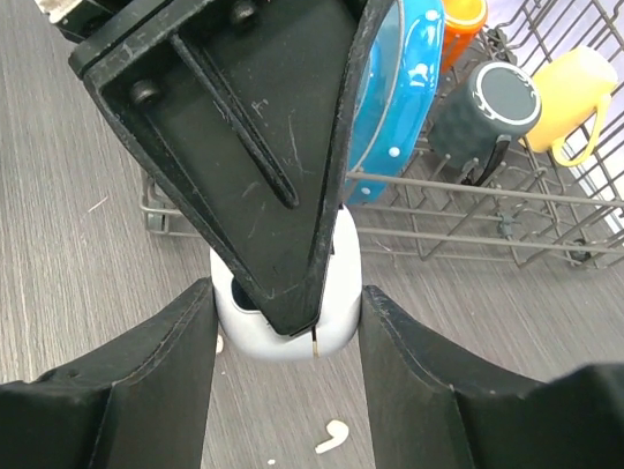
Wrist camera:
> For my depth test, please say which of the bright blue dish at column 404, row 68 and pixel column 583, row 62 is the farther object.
Pixel column 583, row 62.
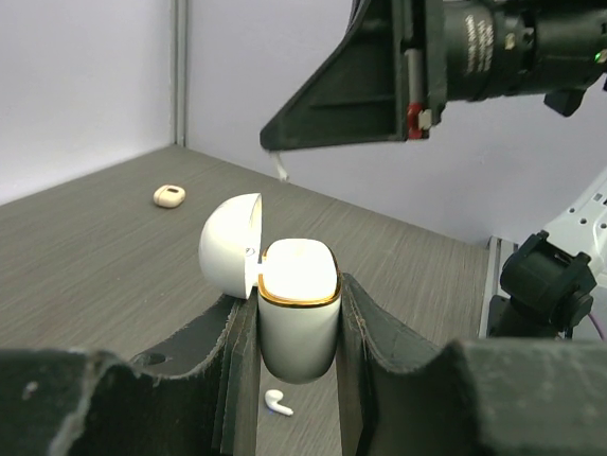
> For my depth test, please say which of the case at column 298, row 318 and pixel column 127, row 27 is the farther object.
Pixel column 127, row 27.
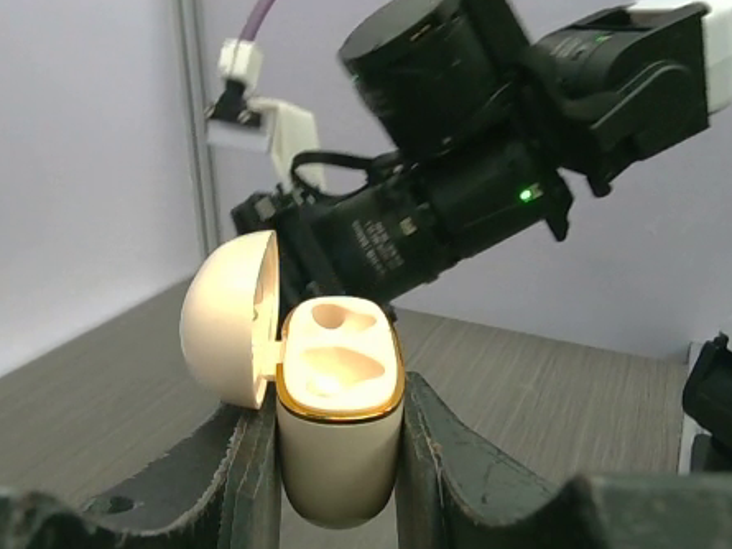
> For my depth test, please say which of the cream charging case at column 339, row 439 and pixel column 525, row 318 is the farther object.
Pixel column 525, row 318.
